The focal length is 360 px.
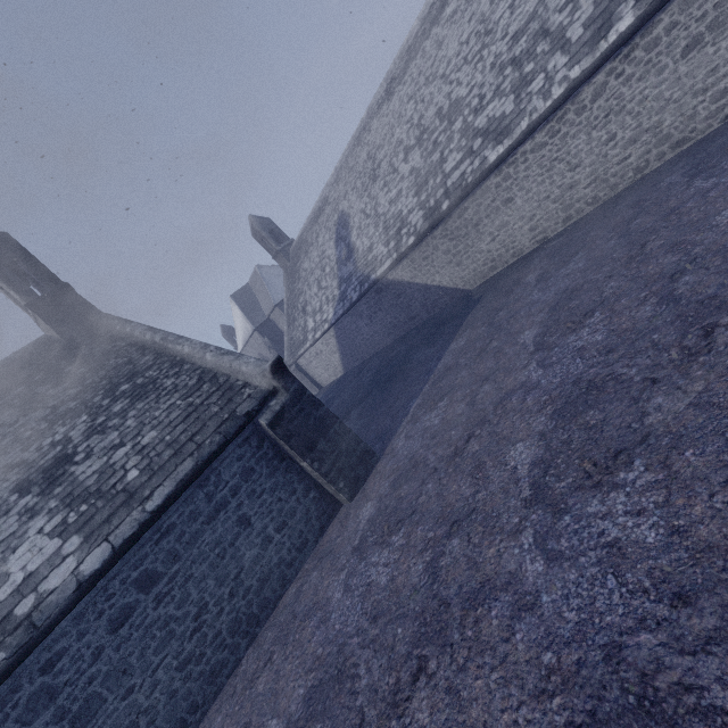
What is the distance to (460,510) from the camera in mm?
4906

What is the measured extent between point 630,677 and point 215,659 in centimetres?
639

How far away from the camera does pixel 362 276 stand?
17.6 m

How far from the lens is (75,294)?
1170cm

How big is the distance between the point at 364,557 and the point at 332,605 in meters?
0.80

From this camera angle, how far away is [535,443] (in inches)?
188

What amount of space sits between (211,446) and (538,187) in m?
11.1

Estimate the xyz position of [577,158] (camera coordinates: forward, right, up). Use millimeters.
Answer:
(9688, 5676, 5464)

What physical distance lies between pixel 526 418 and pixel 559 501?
1.67 meters

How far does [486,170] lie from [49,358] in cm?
1391

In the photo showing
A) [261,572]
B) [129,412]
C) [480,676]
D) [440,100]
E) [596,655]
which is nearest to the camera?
[596,655]

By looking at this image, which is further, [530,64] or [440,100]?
[440,100]

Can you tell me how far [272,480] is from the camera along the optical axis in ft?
24.4

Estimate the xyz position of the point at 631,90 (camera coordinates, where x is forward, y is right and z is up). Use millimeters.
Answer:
(8312, 6117, 6247)

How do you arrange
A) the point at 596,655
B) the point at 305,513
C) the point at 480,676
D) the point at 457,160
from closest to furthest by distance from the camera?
1. the point at 596,655
2. the point at 480,676
3. the point at 305,513
4. the point at 457,160

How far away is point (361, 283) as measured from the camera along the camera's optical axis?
57.8ft

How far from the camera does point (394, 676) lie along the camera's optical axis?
3.74 meters

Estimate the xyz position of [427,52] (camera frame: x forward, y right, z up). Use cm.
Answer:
(1434, 249, 1226)

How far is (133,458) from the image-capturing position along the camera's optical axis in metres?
7.15

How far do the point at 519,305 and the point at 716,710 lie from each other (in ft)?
26.1

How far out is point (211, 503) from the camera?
680cm

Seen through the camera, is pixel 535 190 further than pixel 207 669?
Yes

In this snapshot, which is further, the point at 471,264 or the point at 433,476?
the point at 471,264
